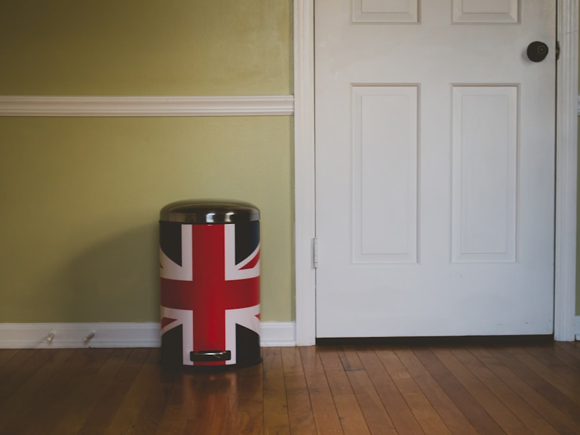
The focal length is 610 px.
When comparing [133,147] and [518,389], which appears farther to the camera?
[133,147]

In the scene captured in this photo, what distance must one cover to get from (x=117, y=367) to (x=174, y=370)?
0.22 m

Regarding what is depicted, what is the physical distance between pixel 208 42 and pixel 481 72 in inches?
44.5

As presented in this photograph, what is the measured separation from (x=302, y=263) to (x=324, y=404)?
777 mm

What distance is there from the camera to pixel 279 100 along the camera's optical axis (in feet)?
8.17

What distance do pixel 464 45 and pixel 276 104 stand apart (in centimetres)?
81

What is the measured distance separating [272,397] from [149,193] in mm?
1036

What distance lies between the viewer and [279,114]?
8.22ft

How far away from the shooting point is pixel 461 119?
8.26 ft

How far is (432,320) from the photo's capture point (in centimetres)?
254

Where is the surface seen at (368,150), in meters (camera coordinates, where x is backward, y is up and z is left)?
(-2.52, 0.28, -0.32)

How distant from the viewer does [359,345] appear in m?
2.53

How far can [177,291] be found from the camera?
2226 millimetres

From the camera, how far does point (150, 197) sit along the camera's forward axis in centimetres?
251

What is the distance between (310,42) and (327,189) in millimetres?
606

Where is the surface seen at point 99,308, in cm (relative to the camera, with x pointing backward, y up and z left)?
(-253, -38, 79)

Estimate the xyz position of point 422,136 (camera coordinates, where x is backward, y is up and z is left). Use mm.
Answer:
(-2507, 334, -548)

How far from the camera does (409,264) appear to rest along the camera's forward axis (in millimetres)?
2535

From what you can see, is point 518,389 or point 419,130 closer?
point 518,389

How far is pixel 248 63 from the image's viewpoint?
2501 millimetres

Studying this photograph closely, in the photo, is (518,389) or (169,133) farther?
(169,133)
